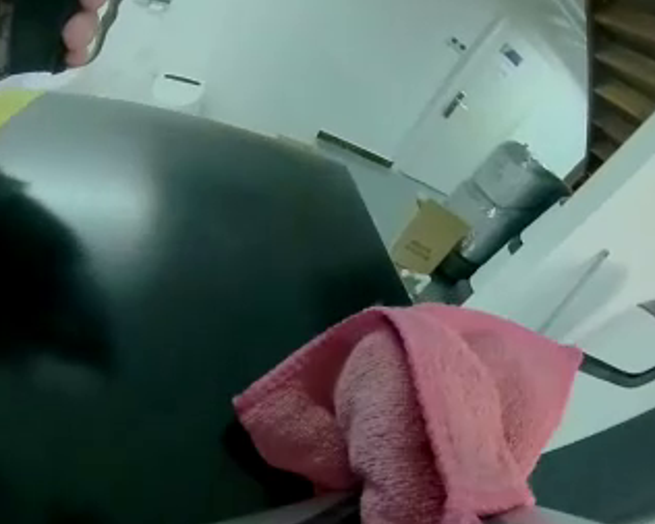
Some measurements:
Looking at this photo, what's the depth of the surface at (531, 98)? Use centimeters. 318.6 centimeters
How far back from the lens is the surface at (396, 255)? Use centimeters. 219.8 centimeters
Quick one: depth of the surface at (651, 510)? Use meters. 0.404 meters
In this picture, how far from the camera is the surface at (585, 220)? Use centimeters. 73.2 centimeters
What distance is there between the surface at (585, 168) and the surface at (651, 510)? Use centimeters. 290.5 centimeters
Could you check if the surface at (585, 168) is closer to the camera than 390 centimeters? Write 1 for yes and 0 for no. 1
